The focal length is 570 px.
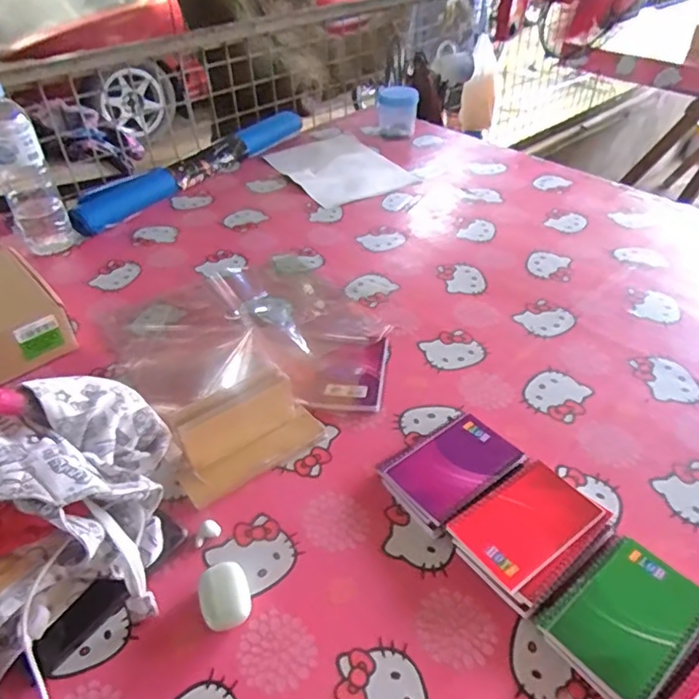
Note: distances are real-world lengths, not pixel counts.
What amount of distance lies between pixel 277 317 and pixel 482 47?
1307mm

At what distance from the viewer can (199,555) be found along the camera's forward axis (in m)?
0.543

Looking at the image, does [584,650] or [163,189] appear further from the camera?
[163,189]

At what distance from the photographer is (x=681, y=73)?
1775 mm

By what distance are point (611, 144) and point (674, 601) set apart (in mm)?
2548

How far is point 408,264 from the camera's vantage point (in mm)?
914

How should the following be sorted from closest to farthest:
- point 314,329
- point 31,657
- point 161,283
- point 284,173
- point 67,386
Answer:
point 31,657, point 67,386, point 314,329, point 161,283, point 284,173

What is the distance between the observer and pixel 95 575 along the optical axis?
50.5 centimetres

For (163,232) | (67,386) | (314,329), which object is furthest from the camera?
(163,232)

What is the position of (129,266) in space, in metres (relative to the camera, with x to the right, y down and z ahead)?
(-0.357, -0.135, 0.927)

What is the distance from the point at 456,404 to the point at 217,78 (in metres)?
0.941

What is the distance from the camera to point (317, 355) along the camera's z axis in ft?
2.380

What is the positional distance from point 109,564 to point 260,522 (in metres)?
0.142

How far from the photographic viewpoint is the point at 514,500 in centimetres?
55.7

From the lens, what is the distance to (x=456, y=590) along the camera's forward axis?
51.4cm

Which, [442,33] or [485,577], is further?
[442,33]

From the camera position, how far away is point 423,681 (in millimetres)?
459

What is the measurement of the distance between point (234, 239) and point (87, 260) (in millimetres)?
247

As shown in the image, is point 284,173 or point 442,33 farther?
point 442,33

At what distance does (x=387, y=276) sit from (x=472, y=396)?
27.5cm

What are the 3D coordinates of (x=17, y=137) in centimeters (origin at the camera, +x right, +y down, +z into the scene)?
(-48.6, -31.1, 83.3)

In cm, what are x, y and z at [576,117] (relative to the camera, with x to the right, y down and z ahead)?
(92.9, -95.0, 233.1)

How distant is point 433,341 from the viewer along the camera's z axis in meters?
0.769
